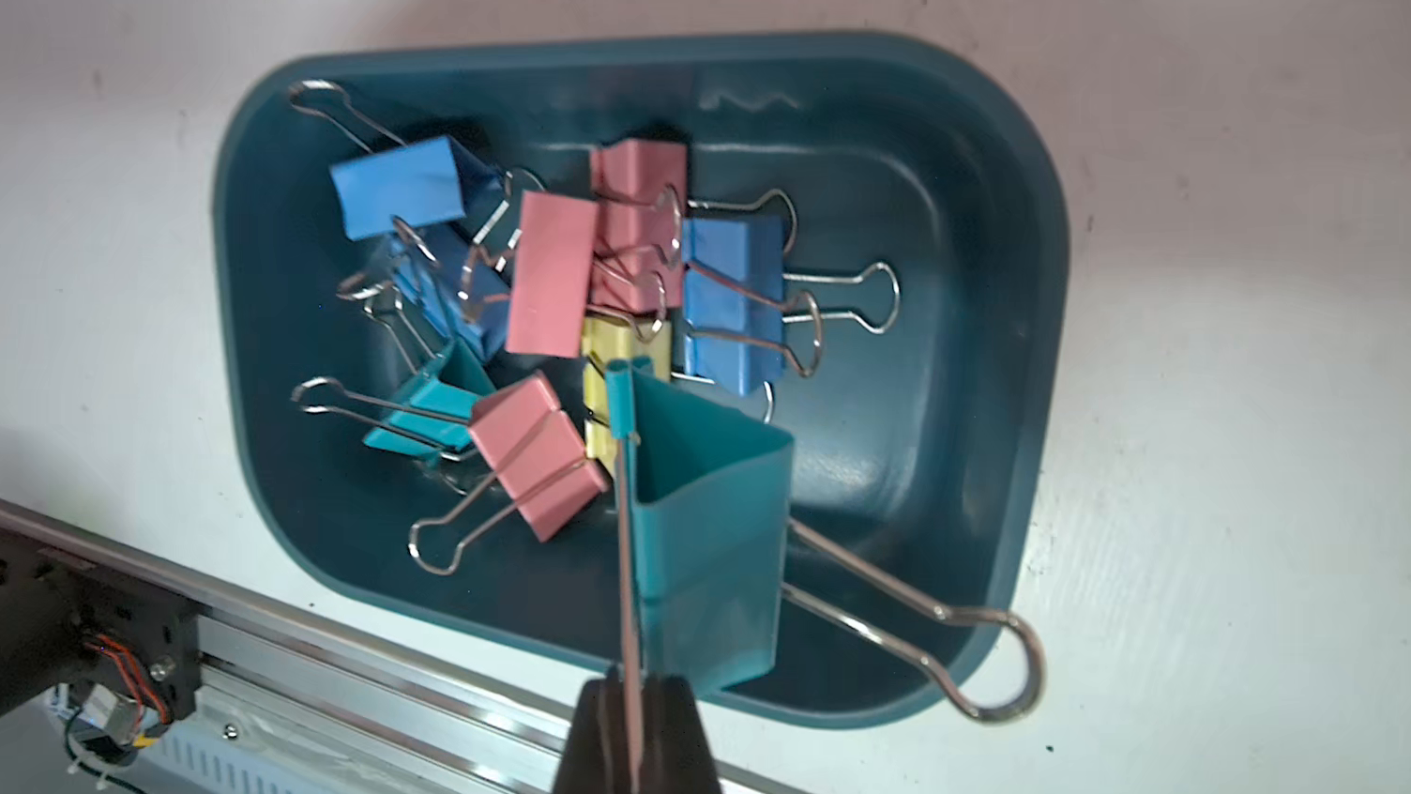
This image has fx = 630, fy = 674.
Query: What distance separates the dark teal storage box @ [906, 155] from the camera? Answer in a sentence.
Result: The distance from the camera to the dark teal storage box @ [906, 155] is 19.2 cm.
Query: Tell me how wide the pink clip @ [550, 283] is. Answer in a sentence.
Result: Side to side, the width of the pink clip @ [550, 283] is about 2.6 cm.
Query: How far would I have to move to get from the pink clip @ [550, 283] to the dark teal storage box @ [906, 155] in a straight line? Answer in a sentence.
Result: distance from the pink clip @ [550, 283] to the dark teal storage box @ [906, 155] is roughly 12.0 cm
